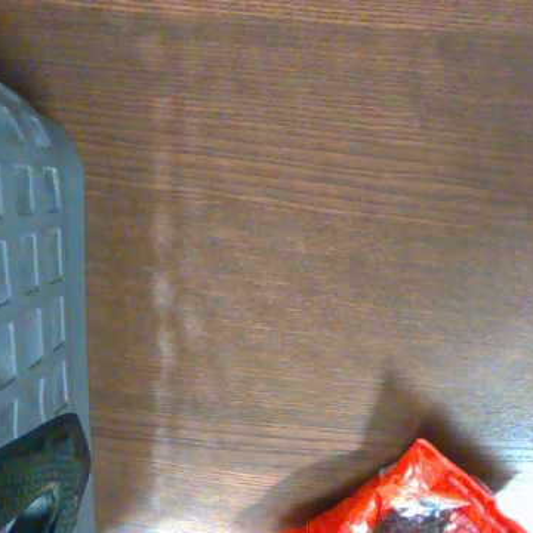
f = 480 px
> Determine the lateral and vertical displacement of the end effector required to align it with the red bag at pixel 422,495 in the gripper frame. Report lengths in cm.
right 5.5 cm, down 16.7 cm
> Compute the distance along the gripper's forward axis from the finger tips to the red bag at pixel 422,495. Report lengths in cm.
about 12.0 cm
